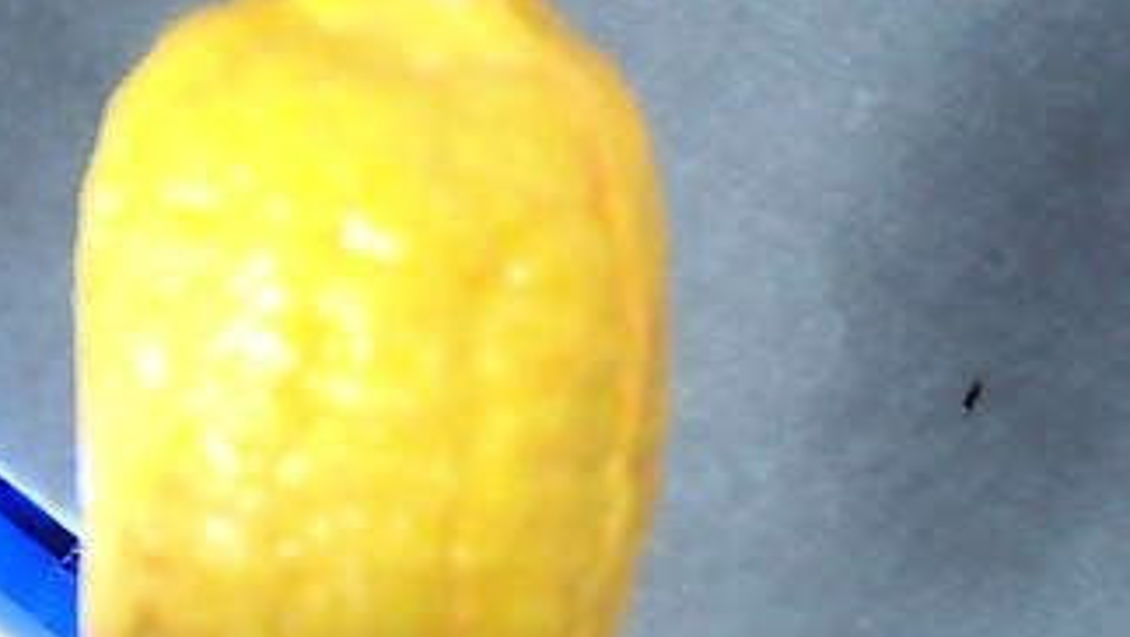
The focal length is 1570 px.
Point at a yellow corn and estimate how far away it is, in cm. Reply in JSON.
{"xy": [365, 621], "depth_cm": 9.5}
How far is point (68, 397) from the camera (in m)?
0.339
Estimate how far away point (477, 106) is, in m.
0.094
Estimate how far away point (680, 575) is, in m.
0.327
